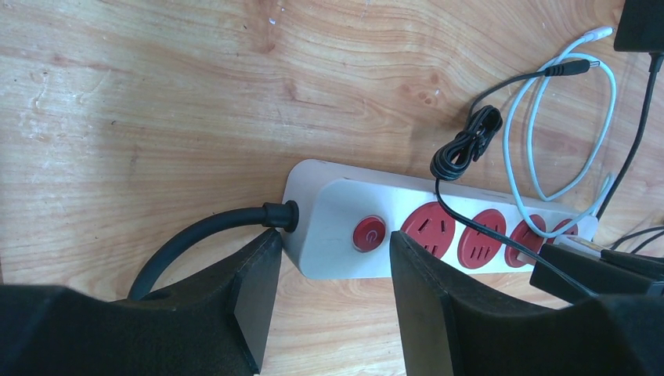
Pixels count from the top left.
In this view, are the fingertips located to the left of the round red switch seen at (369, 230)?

Yes

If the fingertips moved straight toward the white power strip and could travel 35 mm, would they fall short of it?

No

